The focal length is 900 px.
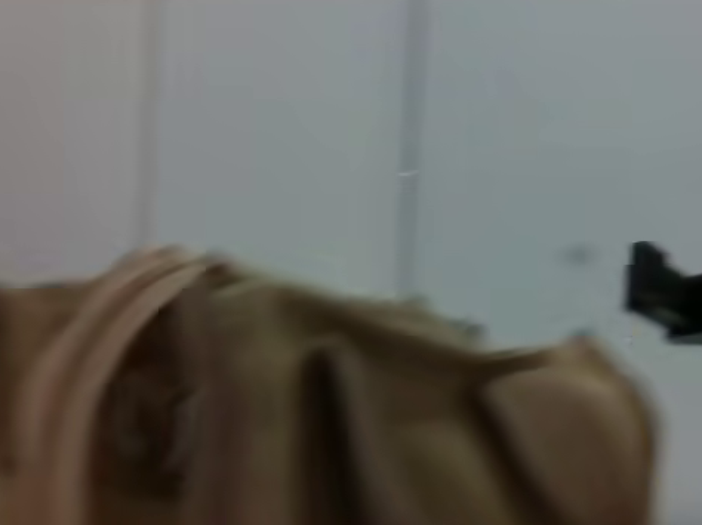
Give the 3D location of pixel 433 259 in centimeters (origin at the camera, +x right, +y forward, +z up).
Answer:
(7.8, 85.8, 0.3)

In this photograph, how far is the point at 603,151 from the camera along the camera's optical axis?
0.825 meters

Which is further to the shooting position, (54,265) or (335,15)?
(335,15)

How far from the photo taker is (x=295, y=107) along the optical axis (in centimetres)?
73.4

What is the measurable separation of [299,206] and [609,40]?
13.01 inches

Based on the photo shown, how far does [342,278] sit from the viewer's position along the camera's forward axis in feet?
2.551

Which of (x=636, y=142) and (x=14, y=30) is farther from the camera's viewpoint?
(x=636, y=142)

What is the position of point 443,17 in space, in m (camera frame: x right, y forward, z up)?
(0.088, 0.866, 0.235)

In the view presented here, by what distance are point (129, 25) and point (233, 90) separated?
0.100 m

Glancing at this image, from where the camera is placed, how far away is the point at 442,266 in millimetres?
856

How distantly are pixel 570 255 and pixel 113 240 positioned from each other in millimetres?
429

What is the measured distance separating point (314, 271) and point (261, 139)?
0.391 feet

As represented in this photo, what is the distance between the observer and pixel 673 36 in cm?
82.1

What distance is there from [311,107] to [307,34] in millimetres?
59

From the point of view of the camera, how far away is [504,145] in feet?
2.781

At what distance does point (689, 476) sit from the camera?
787 millimetres

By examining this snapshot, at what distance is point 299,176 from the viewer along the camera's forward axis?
29.17 inches

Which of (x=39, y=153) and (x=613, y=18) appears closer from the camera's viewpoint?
(x=39, y=153)

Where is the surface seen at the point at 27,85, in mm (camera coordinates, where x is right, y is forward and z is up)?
(-192, 537, 106)

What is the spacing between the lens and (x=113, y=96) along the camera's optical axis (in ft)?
1.941

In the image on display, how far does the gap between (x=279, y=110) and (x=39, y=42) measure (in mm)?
218
